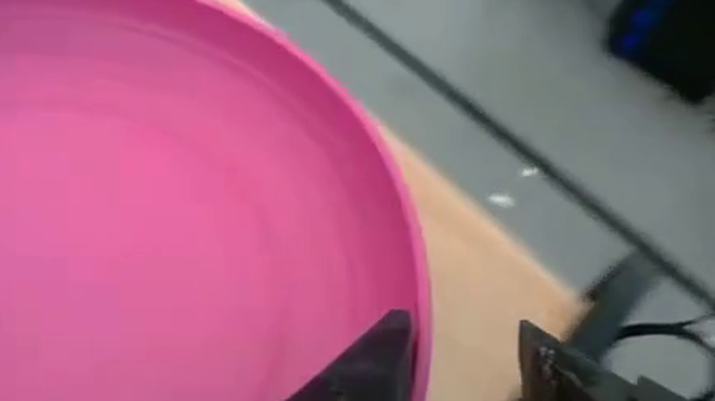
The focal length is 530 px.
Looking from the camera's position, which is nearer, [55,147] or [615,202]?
[55,147]

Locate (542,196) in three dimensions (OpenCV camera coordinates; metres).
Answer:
(0.583, -0.013, 1.591)

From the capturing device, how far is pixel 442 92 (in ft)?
5.854

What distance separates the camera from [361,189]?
0.151 metres

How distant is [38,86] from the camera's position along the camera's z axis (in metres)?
0.177

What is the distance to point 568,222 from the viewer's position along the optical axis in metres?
1.548

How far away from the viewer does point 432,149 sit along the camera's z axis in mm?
1625

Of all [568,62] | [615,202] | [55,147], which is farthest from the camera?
[568,62]

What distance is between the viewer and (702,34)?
1.810 m

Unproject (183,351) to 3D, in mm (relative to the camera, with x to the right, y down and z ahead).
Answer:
(-46, 41, 142)

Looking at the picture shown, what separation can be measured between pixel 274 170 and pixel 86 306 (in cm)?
6.4

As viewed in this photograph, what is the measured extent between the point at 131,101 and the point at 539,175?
160.0cm

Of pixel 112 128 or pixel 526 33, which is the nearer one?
pixel 112 128

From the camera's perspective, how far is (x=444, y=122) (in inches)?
67.04

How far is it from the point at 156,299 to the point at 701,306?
1.715 m

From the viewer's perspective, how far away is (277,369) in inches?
5.54

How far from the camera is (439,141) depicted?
1648 millimetres

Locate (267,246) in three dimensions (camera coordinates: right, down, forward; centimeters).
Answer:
(-2.6, 1.4, 15.7)

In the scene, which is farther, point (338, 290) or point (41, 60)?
point (41, 60)

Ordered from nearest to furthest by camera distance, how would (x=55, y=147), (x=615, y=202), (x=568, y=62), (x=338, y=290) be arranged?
(x=338, y=290) < (x=55, y=147) < (x=615, y=202) < (x=568, y=62)

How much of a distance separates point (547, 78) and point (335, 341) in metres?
1.997

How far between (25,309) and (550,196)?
63.41 inches

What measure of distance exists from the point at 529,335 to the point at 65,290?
0.409ft
